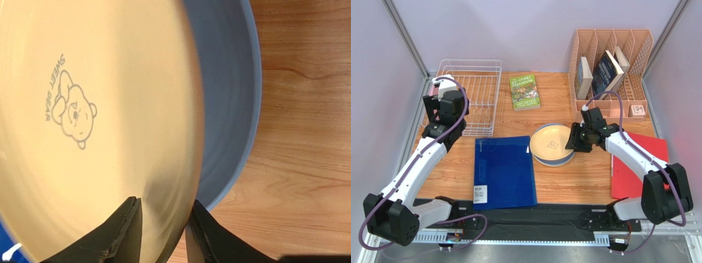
Prompt: The gripper needs to line up with the blue plate @ x=225, y=100; what side-to-side move does that take (mm)? No need to be exact. Leave out the unit. Positive means left.
Response: -36

